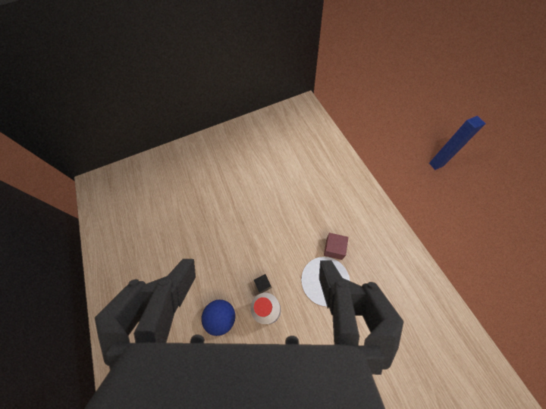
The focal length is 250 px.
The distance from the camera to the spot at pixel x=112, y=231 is 63.3cm.
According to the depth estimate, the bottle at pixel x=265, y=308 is 41.2cm from the camera.
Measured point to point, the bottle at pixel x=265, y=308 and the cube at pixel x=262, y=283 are 11.9cm apart.
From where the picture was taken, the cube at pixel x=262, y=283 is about 53.1cm away.
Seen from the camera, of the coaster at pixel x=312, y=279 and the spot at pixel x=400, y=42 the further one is the spot at pixel x=400, y=42.
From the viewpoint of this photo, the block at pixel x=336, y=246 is 54.2cm away.
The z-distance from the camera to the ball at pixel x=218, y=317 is 47.3cm.
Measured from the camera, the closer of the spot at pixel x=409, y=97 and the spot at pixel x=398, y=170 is the spot at pixel x=398, y=170.
